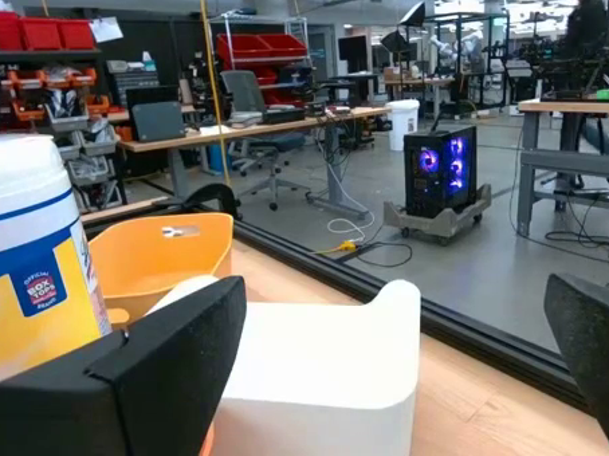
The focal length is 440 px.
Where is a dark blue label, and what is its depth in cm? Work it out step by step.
Position in the image: (38, 283)
Endpoints: (31, 262), (46, 309)
Apparent size = sqrt((46 - 31)^2 + (309 - 262)^2) = 49 px
Real size ≈ 2.0 cm
Distance from the camera = focal length * real size / apparent size = 440 * 2.0 / 49 = 18.0 cm
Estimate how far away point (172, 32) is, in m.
3.62
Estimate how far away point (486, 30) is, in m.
4.65
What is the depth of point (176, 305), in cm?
8.5
